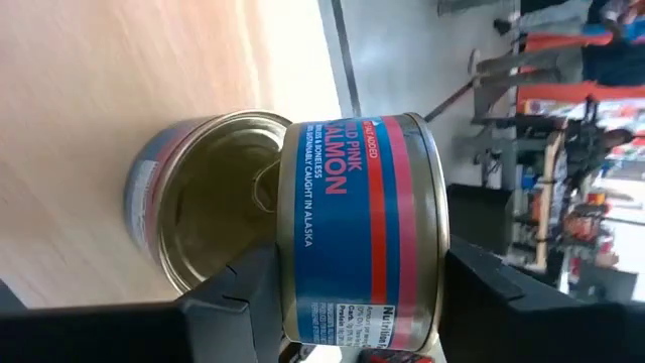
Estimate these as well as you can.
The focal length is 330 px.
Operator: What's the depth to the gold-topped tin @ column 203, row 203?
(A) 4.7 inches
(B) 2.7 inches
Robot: (A) 4.7 inches
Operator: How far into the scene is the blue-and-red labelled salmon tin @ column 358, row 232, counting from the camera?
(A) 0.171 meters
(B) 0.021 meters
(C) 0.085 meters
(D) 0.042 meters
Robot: (C) 0.085 meters
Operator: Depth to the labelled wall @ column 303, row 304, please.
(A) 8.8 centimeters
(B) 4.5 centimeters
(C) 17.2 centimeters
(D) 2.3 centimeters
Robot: (A) 8.8 centimeters
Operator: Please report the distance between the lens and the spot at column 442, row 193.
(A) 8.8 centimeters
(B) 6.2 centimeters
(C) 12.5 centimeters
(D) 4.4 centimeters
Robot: (A) 8.8 centimeters
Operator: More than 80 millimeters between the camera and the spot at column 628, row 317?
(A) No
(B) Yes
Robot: (A) No
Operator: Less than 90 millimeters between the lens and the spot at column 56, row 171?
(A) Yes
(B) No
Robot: (B) No
